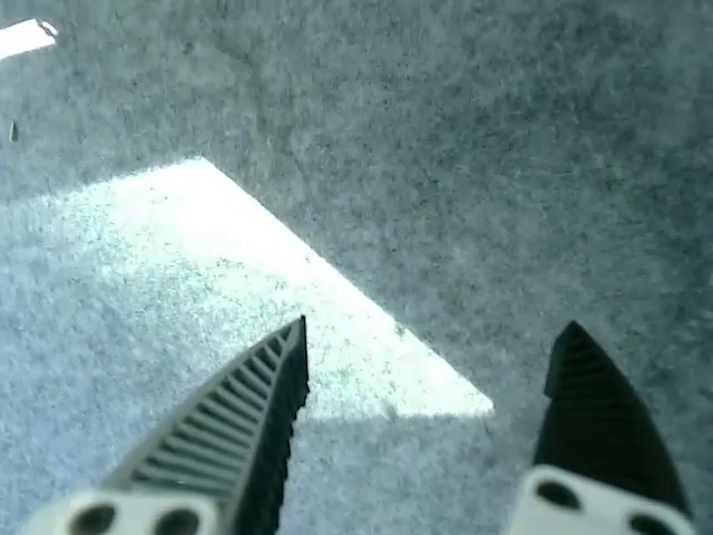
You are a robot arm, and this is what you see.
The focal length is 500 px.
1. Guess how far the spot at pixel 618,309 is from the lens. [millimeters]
204
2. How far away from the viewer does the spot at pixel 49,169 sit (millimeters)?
249
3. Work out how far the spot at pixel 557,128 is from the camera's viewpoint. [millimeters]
200
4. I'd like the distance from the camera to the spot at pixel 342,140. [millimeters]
217
